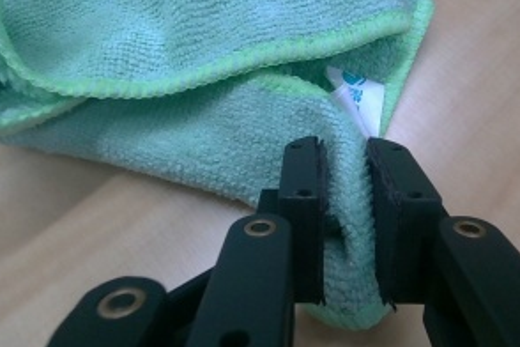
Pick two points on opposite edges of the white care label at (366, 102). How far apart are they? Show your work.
Actual span: about 1.9 cm
Edges: (340, 69), (381, 120)
Span in pixels = sqrt((381 - 340)^2 + (120 - 69)^2) = 65 px
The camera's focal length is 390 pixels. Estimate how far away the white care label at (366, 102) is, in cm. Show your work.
Distance from the camera = focal length * actual span / span in pixels = 390 * 1.9 / 65 = 11.4 cm
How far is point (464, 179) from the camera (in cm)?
12.1
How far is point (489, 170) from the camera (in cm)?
12.2
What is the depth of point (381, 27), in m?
0.103
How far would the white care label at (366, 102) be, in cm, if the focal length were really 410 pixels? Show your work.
Distance from the camera = focal length * actual span / span in pixels = 410 * 1.9 / 65 = 12.0 cm
